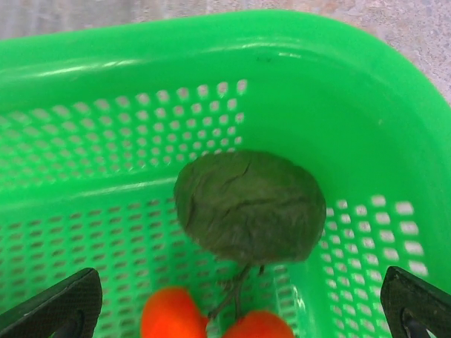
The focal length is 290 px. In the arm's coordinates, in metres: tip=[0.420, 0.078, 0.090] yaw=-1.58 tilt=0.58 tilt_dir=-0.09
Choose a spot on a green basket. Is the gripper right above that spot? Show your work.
Green basket: pixel (388, 157)
Spot straight below the gripper: (237, 265)
Gap right in the picture ≈ 0.051 m
Gap up in the picture ≈ 0.041 m
Picture right, in the arm's axes = (cos(yaw), sin(yaw)) = (cos(-1.58), sin(-1.58)) = (-0.009, -1.000)
Picture up, in the arm's axes = (-sin(yaw), cos(yaw)) = (1.000, -0.009)
Move = gap right · picture right + gap up · picture up = 0.051 · (-0.009, -1.000) + 0.041 · (1.000, -0.009) = (0.041, -0.051) m
Goal = tip + move = (0.420, 0.078) + (0.041, -0.051) = (0.461, 0.027) m
Distance to move = √(0.041² + (-0.051)²) = 0.065 m
Lined up (within 0.02 m)? 0.065 ≥ 0.02, so no
